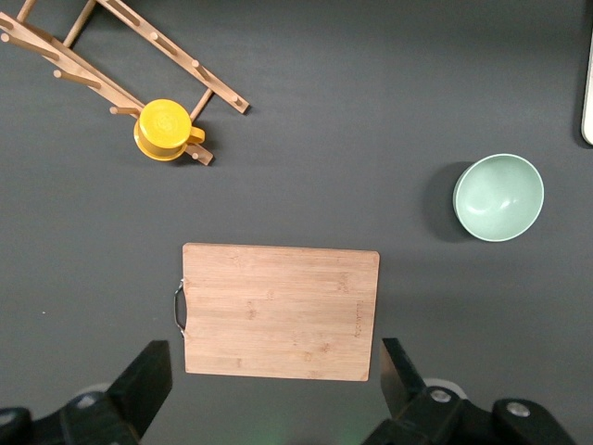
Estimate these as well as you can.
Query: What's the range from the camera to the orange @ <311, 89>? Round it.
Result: This image doesn't seem to have an orange in it.
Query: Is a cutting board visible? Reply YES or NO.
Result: YES.
